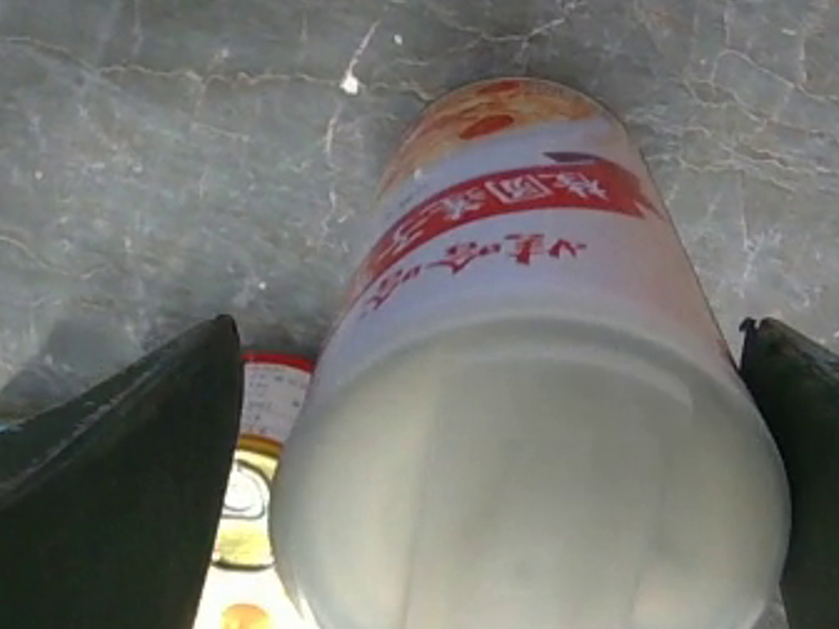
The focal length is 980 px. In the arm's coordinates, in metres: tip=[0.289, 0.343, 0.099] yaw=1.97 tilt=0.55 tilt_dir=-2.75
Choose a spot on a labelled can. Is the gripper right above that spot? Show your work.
Labelled can: pixel (530, 500)
Going straight down, the gripper lands at: (487, 352)
Error right in the image: about 0.006 m
Error up in the image: about -0.002 m
Image right, in the arm's axes = (cos(yaw), sin(yaw)) = (cos(1.97), sin(1.97)) = (-0.389, 0.921)
Image up, in the arm's axes = (-sin(yaw), cos(yaw)) = (-0.921, -0.389)
Move = error right * image right + error up * image up = 0.006 * (-0.389, 0.921) + (-0.002) * (-0.921, -0.389) = (0.000, 0.006) m
New position = tip + move = (0.289, 0.343) + (0.000, 0.006) = (0.289, 0.349) m
Length of the move = sqrt(0.000^2 + 0.006^2) = 0.006 m
Lined up (within 0.02 m)? 0.006 < 0.02, so yes
